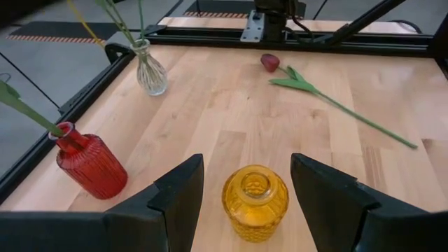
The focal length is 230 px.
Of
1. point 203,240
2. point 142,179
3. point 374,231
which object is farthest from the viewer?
point 142,179

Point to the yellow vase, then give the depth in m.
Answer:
[255,200], 0.221 m

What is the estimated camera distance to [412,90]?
0.443 meters

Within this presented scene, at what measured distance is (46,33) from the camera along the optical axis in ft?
9.873

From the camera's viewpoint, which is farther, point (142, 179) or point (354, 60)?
point (354, 60)

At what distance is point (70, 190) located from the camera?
1.168 feet

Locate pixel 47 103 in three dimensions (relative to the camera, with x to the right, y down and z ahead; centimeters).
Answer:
(-152.7, -21.4, 191.8)

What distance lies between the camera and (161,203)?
0.062 metres

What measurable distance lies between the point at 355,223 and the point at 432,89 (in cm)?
54.2

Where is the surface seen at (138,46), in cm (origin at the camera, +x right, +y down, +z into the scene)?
(-16.7, -15.7, 43.0)

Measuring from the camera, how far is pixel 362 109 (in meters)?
0.422

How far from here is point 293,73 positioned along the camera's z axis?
19.71 inches

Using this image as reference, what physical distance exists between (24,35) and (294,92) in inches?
155.35

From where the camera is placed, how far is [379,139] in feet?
1.220

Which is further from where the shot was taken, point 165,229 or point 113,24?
point 113,24

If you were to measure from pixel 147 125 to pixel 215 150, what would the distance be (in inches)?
6.05

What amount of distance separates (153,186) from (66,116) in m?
0.487

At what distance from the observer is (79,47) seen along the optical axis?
2.643 meters
